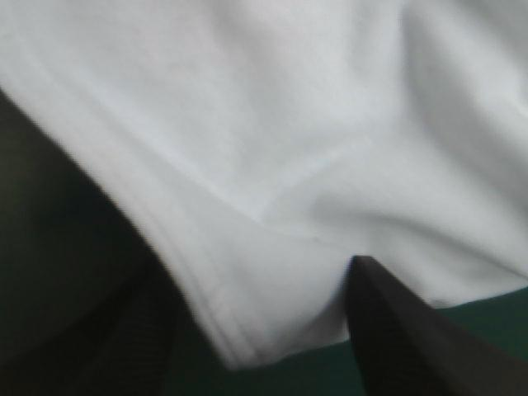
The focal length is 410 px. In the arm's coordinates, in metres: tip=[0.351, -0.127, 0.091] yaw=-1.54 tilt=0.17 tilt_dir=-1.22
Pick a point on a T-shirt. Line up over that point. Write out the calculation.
T-shirt: at (274, 139)
Spot straight below the gripper: (266, 284)
Error right in the image: about 0.002 m
Error up in the image: about 0.043 m
Image right, in the arm's axes = (cos(yaw), sin(yaw)) = (cos(-1.54), sin(-1.54)) = (0.031, -1.000)
Image up, in the arm's axes = (-sin(yaw), cos(yaw)) = (1.000, 0.031)
Move = error right * image right + error up * image up = 0.002 * (0.031, -1.000) + 0.043 * (1.000, 0.031) = (0.043, -0.001) m
New position = tip + move = (0.351, -0.127) + (0.043, -0.001) = (0.394, -0.128) m
Distance to move = sqrt(0.043^2 + (-0.001)^2) = 0.043 m
Lined up to begin with (within 0.02 m)? 0.043 >= 0.02, so no
